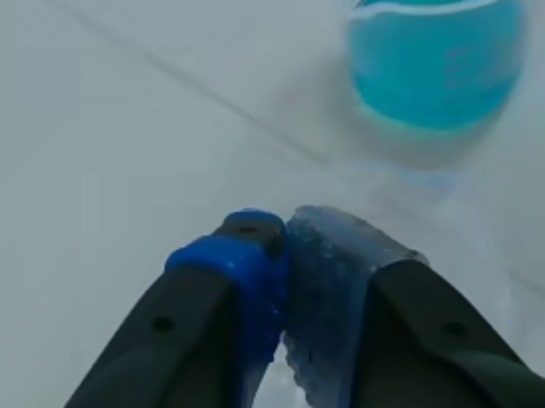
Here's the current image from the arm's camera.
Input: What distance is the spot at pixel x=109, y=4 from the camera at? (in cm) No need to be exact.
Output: Measured from the camera, the spot at pixel x=109, y=4 is 43 centimeters away.
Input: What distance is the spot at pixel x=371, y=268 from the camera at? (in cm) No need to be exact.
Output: Measured from the camera, the spot at pixel x=371, y=268 is 11 centimeters away.
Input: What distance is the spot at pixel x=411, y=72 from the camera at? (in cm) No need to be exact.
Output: Measured from the camera, the spot at pixel x=411, y=72 is 32 centimeters away.
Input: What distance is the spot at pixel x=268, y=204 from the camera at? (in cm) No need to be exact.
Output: Measured from the camera, the spot at pixel x=268, y=204 is 35 centimeters away.
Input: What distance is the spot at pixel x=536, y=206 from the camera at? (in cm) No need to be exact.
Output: Measured from the camera, the spot at pixel x=536, y=206 is 32 centimeters away.
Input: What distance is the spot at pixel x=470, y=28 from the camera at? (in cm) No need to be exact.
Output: Measured from the camera, the spot at pixel x=470, y=28 is 30 centimeters away.
